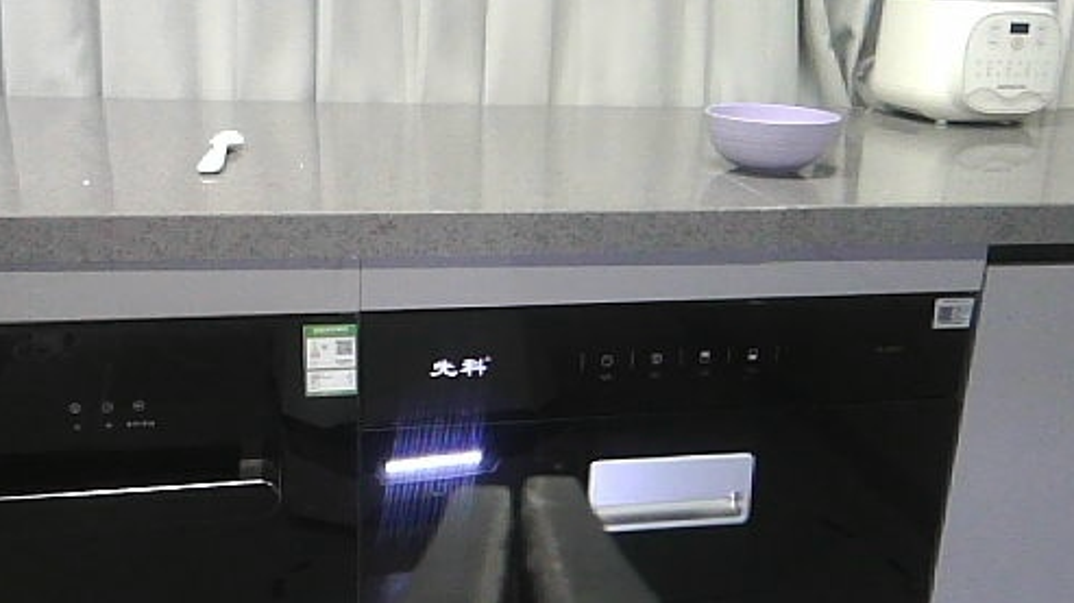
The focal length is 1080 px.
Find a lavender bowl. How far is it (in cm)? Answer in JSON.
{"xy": [767, 138], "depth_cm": 104.5}
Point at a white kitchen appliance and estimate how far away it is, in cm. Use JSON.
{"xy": [966, 33], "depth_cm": 140.1}
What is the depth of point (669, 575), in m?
1.06
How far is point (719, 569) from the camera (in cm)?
107.0
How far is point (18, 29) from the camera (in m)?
1.38
